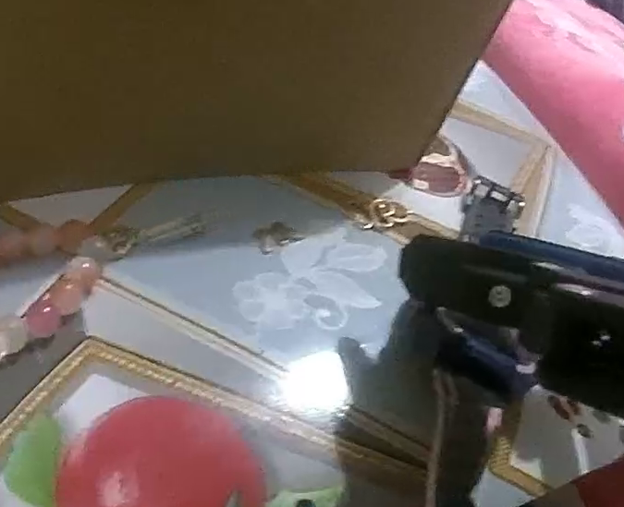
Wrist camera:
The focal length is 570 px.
The spot at (379, 0) appears at a camera distance of 172 mm.
Along the camera's viewing axis, the spot at (545, 158) is 277 mm out.
The camera sees the spot at (360, 456) at a depth of 140 mm.
The vector from the spot at (379, 0) to the spot at (360, 456) has a length of 140 mm.
The spot at (146, 90) sits 166 mm from the camera.
